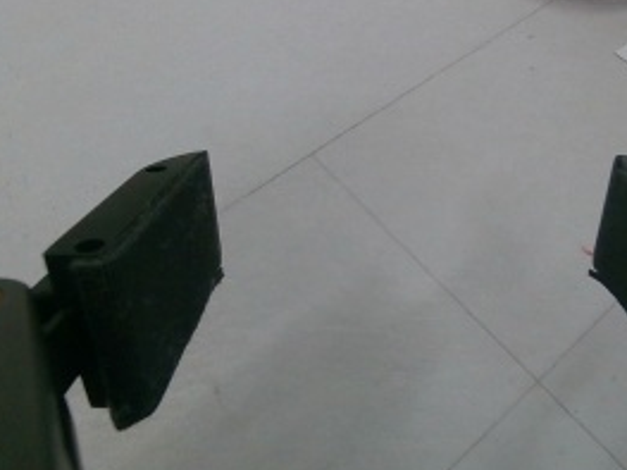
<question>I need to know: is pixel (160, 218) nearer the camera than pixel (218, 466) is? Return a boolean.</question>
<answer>True</answer>
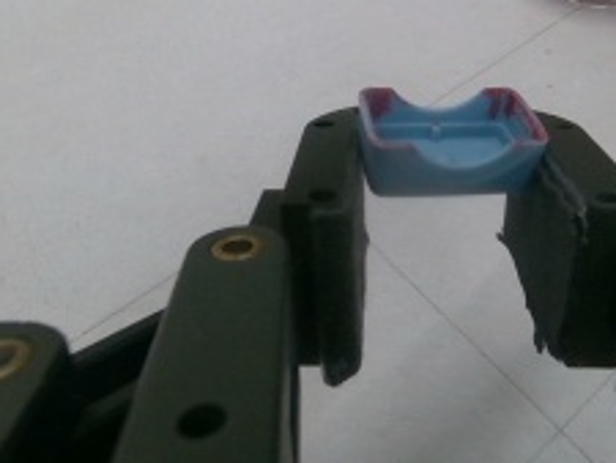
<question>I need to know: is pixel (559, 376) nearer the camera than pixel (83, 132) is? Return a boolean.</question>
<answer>True</answer>
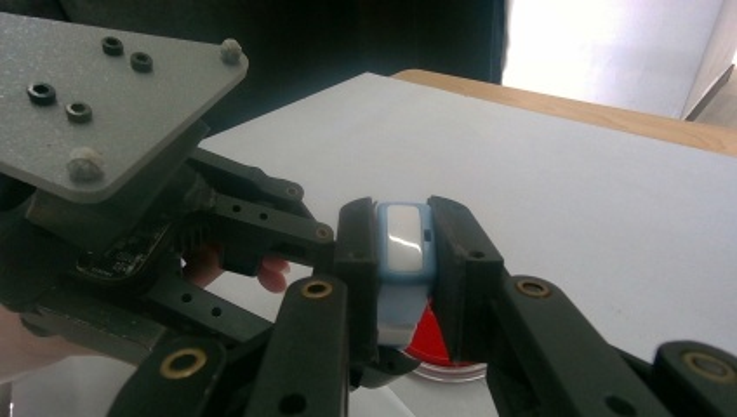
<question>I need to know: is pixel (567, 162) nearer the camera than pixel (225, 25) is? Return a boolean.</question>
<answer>True</answer>
